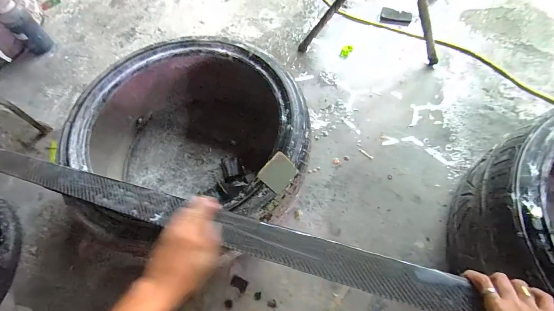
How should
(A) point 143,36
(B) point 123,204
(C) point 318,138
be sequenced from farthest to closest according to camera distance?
(A) point 143,36 → (C) point 318,138 → (B) point 123,204

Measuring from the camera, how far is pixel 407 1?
1.14 m

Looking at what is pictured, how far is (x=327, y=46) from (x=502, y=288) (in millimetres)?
899

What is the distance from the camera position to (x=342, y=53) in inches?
41.69

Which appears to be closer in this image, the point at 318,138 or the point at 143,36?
the point at 318,138

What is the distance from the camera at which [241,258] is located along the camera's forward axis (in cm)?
70.5

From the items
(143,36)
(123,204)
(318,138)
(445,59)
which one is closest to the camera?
(123,204)

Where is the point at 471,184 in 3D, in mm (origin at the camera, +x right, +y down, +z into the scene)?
(448, 68, 672)

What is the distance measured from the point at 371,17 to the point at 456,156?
65.7 cm

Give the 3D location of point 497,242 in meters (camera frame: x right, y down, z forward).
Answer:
(0.408, 0.163, 0.538)

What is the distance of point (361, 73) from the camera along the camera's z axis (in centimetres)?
103.8

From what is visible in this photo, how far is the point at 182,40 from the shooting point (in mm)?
765

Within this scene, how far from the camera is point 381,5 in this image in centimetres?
116.1

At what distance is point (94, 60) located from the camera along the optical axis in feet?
3.57

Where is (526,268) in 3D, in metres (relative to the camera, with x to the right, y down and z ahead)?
(0.413, 0.189, 0.484)

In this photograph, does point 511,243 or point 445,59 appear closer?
point 511,243

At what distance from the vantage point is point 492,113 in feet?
3.00

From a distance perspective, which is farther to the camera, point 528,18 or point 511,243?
point 528,18

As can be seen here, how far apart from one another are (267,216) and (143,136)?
555mm

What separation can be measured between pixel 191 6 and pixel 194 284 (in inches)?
46.84

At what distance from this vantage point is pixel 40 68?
1.07 m

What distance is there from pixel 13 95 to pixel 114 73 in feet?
1.99

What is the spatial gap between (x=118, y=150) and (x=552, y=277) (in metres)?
1.03
